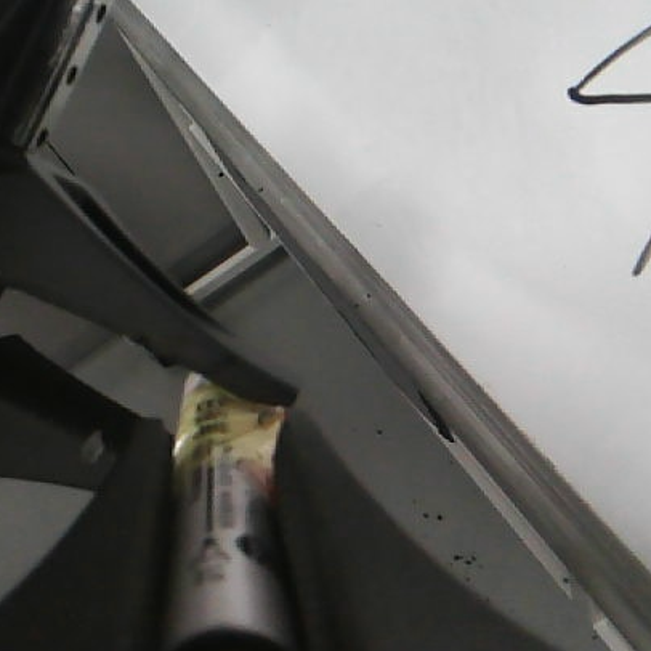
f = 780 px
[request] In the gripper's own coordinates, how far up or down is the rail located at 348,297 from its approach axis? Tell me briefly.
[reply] The gripper should go 5.6 centimeters down.
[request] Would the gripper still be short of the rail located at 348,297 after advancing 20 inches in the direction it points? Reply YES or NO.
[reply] NO.
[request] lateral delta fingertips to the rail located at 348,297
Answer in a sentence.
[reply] Seen from the wrist camera, the rail located at 348,297 is offset from the fingertips by 5.3 centimeters right.
